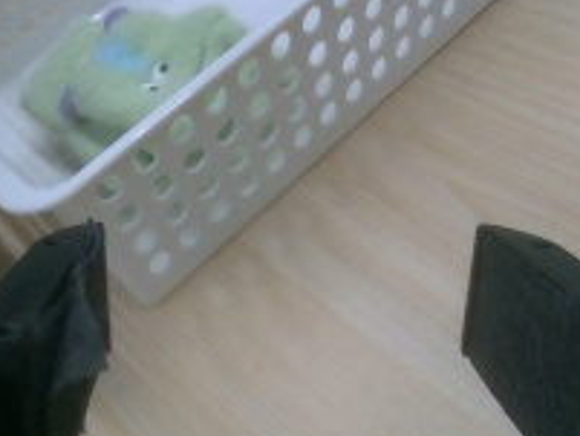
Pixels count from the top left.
Q1. Between the basket at 269,93 and the surface at 113,290, which is further from where the shot was taken?
a: the basket at 269,93
b: the surface at 113,290
A1. b

Q2. Which is more close to camera, the surface at 388,171 or the surface at 520,345?
a: the surface at 388,171
b: the surface at 520,345
A2. b

Q3. Which of these is closer to the viewer: the surface at 174,1 or the surface at 477,163?
a: the surface at 174,1
b: the surface at 477,163
A3. b

